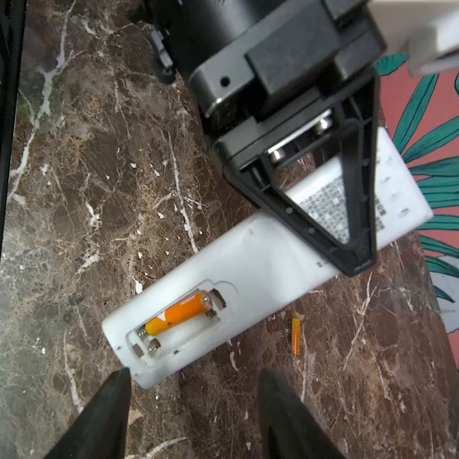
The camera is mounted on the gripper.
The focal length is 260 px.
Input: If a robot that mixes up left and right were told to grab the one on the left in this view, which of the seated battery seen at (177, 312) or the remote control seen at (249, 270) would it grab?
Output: the remote control
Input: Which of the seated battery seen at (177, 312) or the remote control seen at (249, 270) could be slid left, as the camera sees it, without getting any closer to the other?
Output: the seated battery
